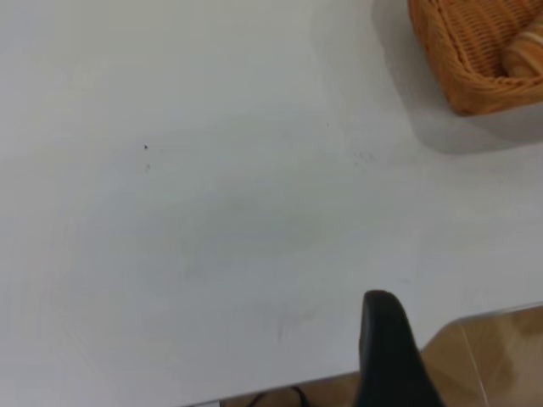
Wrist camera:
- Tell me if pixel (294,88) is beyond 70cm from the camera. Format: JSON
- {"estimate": false}
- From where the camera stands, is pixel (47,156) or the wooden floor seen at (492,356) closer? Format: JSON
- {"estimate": "pixel (47,156)"}
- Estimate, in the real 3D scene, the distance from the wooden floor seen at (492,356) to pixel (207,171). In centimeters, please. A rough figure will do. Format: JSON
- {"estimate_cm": 64}
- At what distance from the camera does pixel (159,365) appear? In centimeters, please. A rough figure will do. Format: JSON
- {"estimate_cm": 41}
